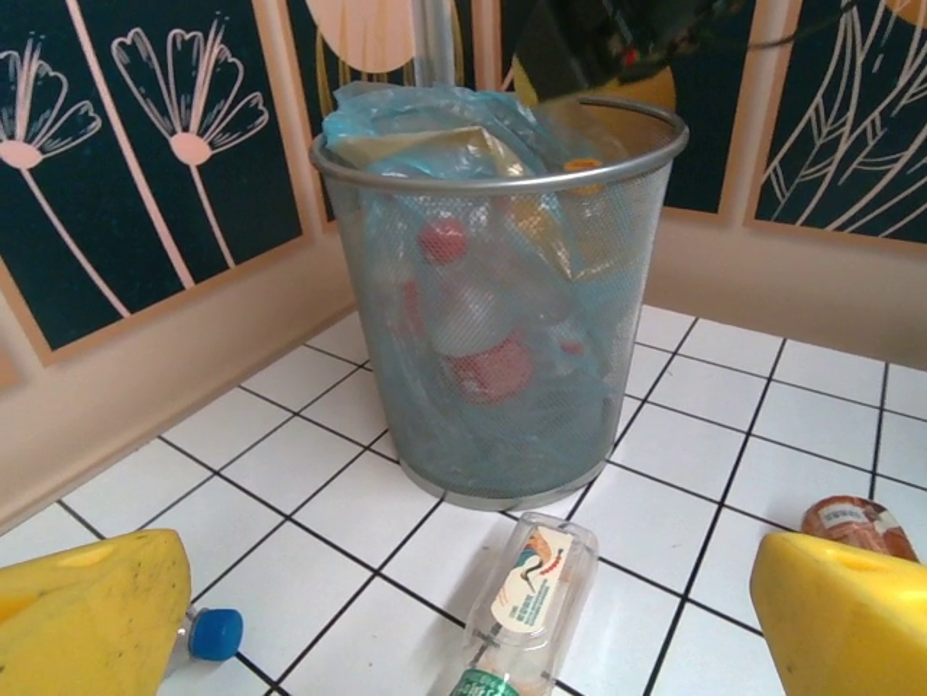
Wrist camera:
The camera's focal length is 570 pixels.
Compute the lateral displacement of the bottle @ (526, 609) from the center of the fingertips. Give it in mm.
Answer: Right 37 millimeters.
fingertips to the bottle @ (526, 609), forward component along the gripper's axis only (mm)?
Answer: Around 166 millimeters.
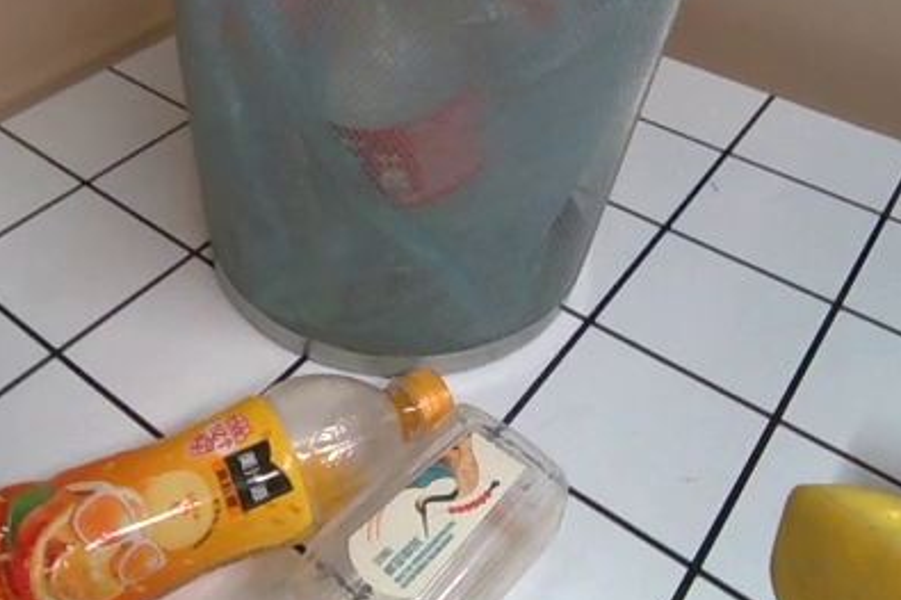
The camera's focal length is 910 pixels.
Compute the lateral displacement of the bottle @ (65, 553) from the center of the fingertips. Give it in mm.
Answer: Left 92 millimeters.
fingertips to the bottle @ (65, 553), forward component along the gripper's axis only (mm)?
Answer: Around 162 millimeters.
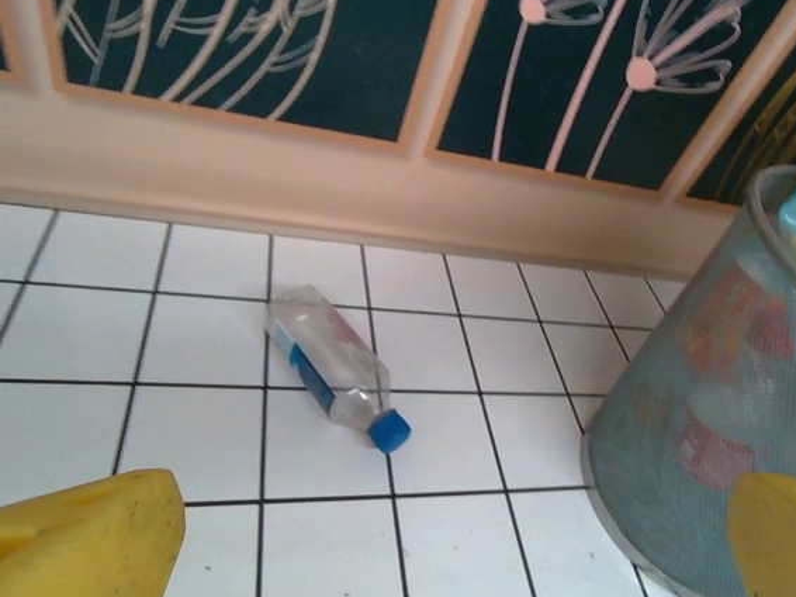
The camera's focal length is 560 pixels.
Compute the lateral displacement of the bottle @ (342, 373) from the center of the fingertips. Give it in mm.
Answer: Left 88 millimeters.
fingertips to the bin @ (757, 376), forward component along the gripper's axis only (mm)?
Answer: Around 234 millimeters.
